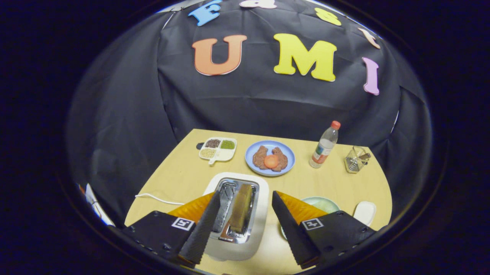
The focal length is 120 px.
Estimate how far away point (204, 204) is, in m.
0.10
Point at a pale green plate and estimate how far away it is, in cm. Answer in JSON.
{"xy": [325, 202], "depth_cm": 28.3}
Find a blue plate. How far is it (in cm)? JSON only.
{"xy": [285, 151], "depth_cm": 53.3}
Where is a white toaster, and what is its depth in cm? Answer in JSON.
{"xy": [260, 225], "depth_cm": 14.8}
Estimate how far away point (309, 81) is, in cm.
53.5
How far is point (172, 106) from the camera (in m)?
0.68
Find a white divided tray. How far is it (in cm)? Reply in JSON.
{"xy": [218, 154], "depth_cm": 49.5}
